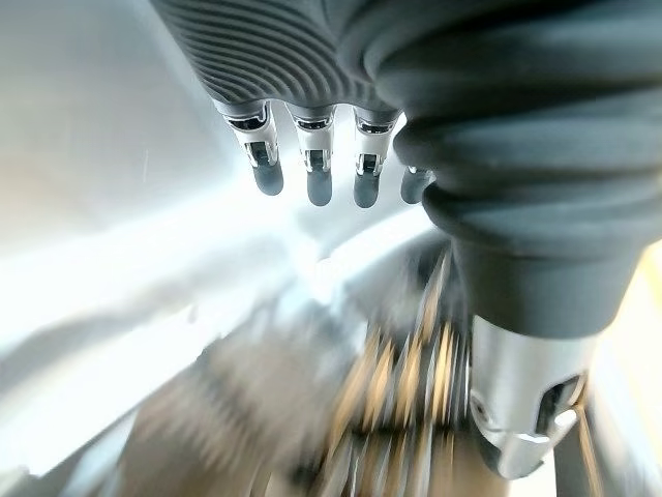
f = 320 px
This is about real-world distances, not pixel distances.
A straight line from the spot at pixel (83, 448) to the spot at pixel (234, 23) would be 22.2 cm long.
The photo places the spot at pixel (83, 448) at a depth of 17.8 cm.
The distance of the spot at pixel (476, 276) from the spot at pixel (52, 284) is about 22.0 cm.
